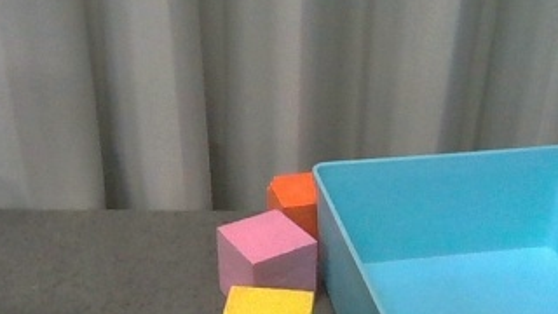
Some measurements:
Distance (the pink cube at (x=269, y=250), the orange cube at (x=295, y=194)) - 4 inches.
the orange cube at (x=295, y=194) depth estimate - 24 inches.
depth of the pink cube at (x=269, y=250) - 21 inches.
